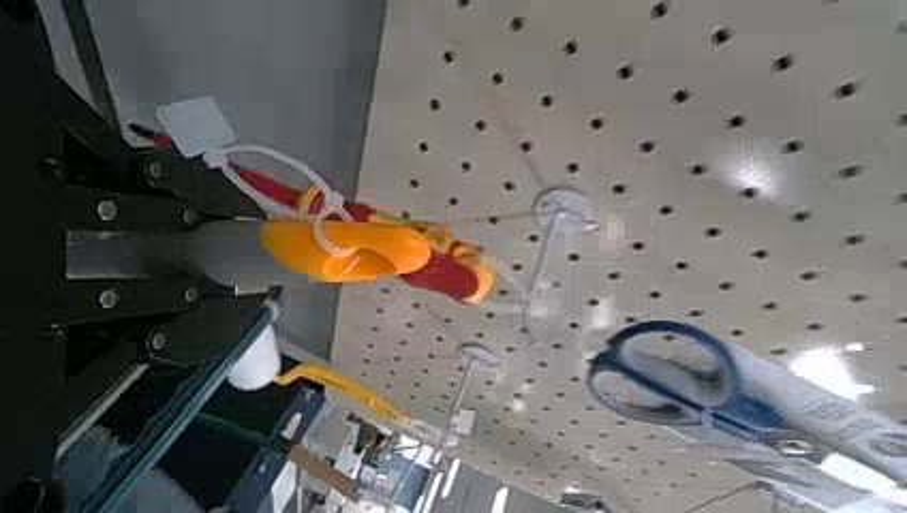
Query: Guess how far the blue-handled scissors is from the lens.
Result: 8.7 inches
